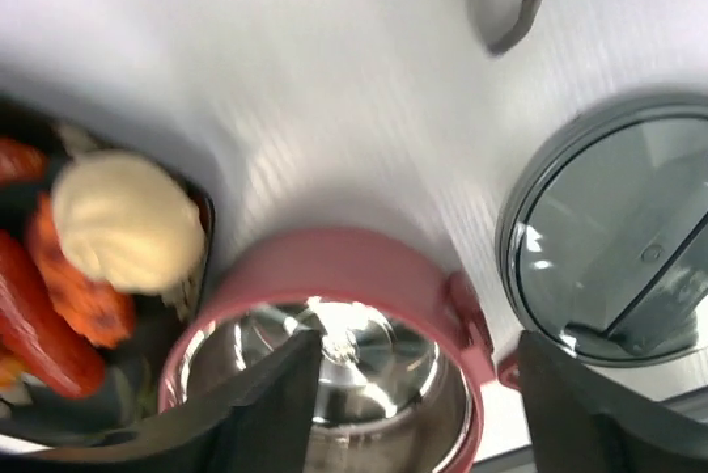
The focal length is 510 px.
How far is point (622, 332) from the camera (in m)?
0.232
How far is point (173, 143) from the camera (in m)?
0.230
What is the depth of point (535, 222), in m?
0.240
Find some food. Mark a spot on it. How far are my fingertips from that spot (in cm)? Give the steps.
Where the fingertips would meet: at (417, 343), depth ≈ 14.9 cm
Food: at (128, 228), depth ≈ 19.2 cm
Forward = object depth - fingertip depth = 19.2 - 14.9 = 4.3 cm
Right of the fingertips ≈ -10.9 cm
Down from the fingertips ≈ -3.8 cm
Straight-line distance = sqrt(forward^2 + right^2 + down^2) = sqrt(4.3^2 + (-10.9)^2 + (-3.8)^2) = 12.3 cm
